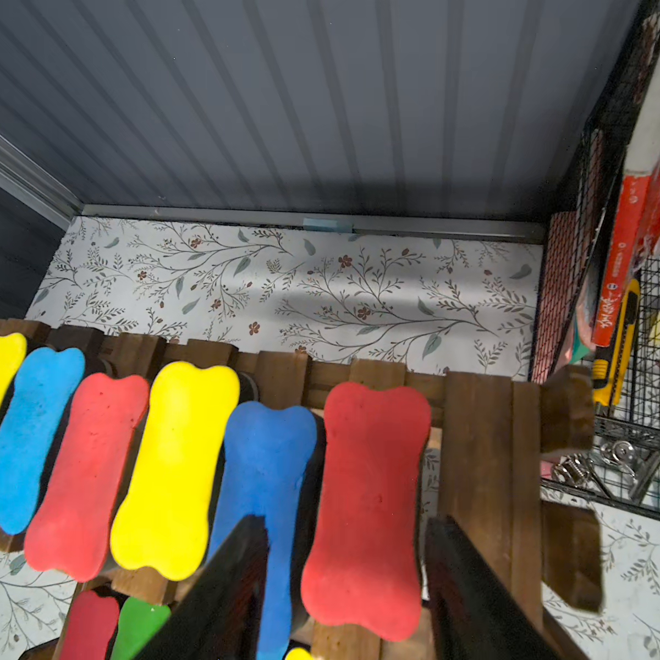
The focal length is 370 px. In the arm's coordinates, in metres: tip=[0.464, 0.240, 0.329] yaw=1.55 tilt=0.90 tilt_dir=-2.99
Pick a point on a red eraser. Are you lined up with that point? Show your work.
Red eraser: at (360, 585)
Going straight down, the gripper lands at: (367, 528)
Offset right in the picture ≈ -0.003 m
Offset up in the picture ≈ -0.015 m
Picture right, in the arm's axes = (cos(yaw), sin(yaw)) = (cos(1.55), sin(1.55)) = (0.021, 1.000)
Picture up, in the arm's axes = (-sin(yaw), cos(yaw)) = (-1.000, 0.021)
Move = offset right × picture right + offset up × picture up = -0.003 × (0.021, 1.000) + (-0.015) × (-1.000, 0.021) = (0.015, -0.003) m
New position = tip + move = (0.464, 0.240) + (0.015, -0.003) = (0.479, 0.237) m
Length of the move = √(0.015² + (-0.003)²) = 0.015 m
Lined up (within 0.02 m)? 0.015 < 0.02, so yes
